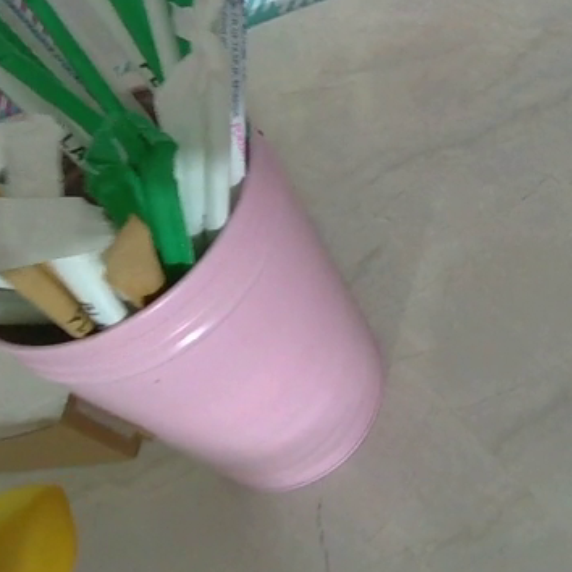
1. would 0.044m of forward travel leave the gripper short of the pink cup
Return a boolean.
true
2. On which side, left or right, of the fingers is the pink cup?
left
